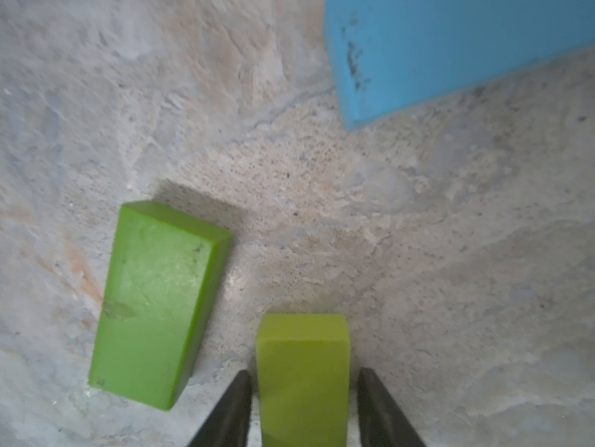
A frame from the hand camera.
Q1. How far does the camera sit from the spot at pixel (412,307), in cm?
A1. 8.8 cm from the camera.

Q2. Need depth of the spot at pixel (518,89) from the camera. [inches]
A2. Depth: 2.9 in.

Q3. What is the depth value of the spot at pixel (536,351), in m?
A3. Roughly 0.088 m.

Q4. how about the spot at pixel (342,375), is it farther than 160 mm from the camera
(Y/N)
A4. N

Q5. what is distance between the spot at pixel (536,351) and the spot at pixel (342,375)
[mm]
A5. ~76 mm

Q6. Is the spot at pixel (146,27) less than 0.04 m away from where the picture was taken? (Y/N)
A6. N

